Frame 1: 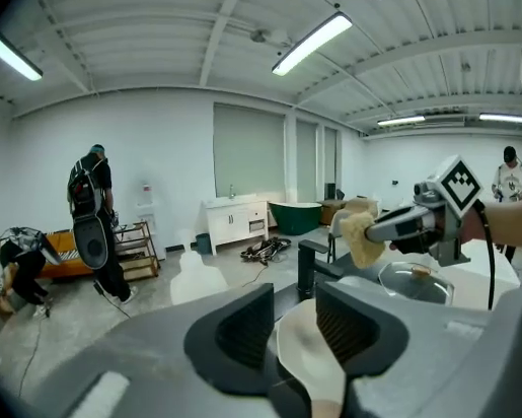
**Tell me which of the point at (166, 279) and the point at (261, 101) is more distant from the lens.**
the point at (261, 101)

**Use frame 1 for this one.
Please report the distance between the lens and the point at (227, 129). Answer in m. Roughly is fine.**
I'd estimate 2.6 m.

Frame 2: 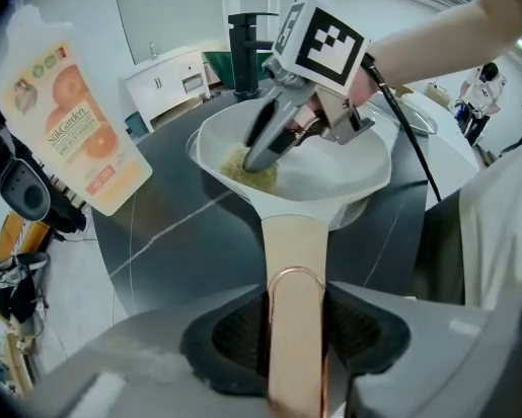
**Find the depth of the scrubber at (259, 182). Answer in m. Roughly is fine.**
Around 0.2 m.

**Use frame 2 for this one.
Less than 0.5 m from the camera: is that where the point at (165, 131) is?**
yes

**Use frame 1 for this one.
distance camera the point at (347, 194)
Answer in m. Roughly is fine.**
It's roughly 4.0 m from the lens.

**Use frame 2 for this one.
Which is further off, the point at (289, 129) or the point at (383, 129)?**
Probably the point at (383, 129).

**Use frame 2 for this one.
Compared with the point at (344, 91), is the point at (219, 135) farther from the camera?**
yes

